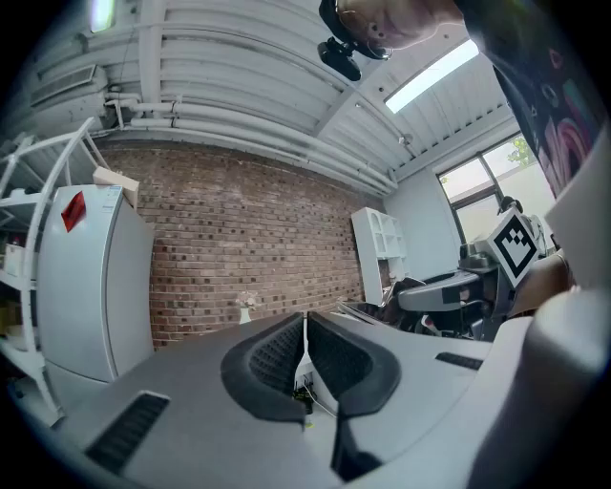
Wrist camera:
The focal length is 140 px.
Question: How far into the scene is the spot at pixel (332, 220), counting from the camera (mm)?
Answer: Approximately 1959 mm

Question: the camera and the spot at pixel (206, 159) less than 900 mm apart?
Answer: No

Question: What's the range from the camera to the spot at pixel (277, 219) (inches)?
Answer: Approximately 59.5 in

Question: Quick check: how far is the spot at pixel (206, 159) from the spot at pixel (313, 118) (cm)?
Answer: Approximately 146.2 cm

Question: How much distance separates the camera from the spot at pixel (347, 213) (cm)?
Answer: Approximately 218.8 cm

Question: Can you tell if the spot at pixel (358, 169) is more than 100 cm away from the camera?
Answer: Yes

